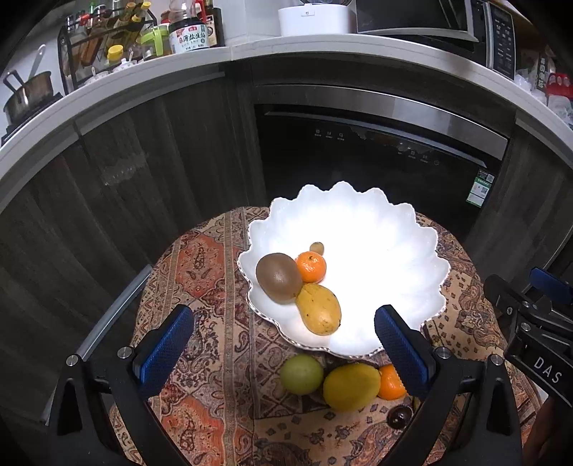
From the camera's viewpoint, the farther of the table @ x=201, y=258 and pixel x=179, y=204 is pixel x=179, y=204.
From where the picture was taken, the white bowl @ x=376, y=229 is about 0.346 m away.
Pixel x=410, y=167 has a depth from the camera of 0.395 m.
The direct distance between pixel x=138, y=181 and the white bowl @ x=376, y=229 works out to 0.442 m.
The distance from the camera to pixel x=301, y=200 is 0.361 m.
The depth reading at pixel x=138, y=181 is 0.341 m.
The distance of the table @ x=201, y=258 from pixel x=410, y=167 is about 0.457 m.
